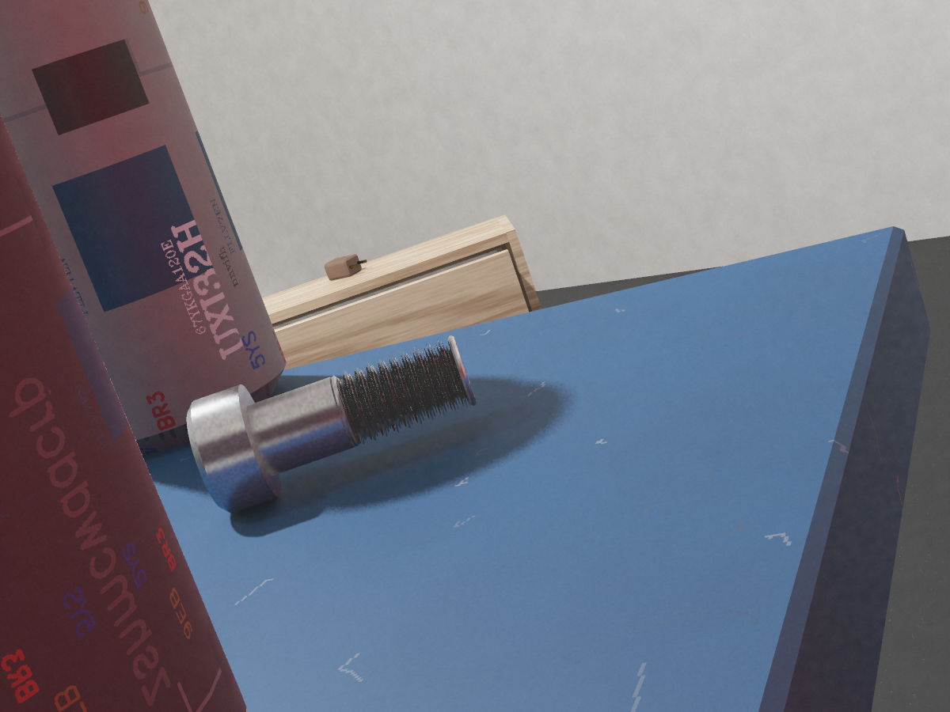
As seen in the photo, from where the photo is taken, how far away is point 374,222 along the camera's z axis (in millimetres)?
5137

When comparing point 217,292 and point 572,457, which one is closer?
point 572,457

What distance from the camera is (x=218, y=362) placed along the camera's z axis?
36.7 cm

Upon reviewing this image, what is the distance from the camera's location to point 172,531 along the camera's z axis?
16.5cm

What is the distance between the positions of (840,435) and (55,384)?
0.135m

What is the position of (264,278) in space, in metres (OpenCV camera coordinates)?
(-0.833, -0.305, 5.663)

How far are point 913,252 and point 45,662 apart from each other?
12.454 ft

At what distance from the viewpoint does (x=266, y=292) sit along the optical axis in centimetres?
568.8

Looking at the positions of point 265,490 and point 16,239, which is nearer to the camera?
point 16,239

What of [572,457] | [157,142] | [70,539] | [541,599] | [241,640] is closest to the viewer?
[70,539]

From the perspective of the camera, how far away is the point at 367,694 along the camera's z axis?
19.9 cm

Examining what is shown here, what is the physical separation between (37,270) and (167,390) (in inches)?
8.57

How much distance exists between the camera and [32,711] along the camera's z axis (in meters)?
0.137

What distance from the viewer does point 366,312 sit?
1.911 meters

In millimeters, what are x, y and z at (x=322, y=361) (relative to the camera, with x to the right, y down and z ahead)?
(-44, 2, 410)

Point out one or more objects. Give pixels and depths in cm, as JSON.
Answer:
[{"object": "bolt", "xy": [313, 422], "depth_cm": 29.0}]

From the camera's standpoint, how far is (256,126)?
17.473ft

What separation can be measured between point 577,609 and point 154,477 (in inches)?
6.82
